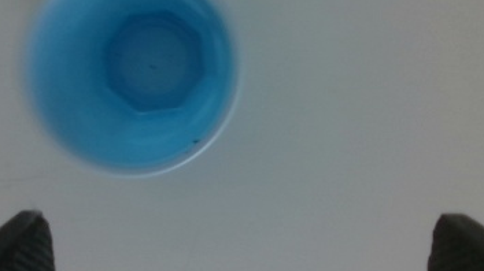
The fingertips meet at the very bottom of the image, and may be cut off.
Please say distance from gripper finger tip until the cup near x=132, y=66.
roughly 16.7 cm

